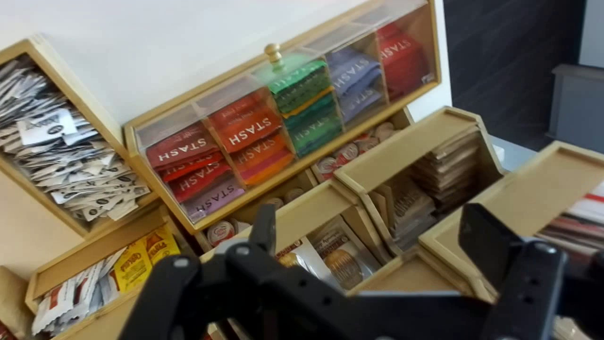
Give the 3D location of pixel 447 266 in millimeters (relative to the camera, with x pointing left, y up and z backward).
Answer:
(-102, -68, -249)

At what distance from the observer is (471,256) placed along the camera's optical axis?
0.492ft

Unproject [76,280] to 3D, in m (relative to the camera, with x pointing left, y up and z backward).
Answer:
(0.243, -0.115, -0.369)

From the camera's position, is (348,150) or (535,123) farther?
(535,123)

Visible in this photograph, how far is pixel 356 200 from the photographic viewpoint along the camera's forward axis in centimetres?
33.6

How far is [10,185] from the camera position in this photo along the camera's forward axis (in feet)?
1.162

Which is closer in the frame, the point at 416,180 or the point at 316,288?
the point at 316,288

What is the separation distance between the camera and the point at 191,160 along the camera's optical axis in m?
0.350

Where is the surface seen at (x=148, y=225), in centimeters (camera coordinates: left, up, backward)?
(18.0, -6.2, -40.1)

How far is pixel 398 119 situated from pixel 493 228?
0.340 meters

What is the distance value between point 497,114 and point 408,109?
1.666 metres

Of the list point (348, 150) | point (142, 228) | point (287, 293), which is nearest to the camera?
point (287, 293)

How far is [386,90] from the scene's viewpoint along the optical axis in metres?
0.411

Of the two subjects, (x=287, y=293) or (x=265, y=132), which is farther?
(x=265, y=132)

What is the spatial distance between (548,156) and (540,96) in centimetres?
202.9

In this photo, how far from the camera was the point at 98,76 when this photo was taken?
13.80 inches

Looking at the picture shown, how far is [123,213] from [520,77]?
6.594 feet

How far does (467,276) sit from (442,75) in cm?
31.9

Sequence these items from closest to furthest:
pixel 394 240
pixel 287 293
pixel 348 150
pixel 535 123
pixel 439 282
pixel 287 293 < pixel 439 282 < pixel 394 240 < pixel 348 150 < pixel 535 123

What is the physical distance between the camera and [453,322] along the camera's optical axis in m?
0.086

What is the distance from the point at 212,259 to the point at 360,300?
0.183ft

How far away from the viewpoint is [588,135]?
6.340ft

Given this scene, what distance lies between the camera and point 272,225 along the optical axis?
5.41 inches
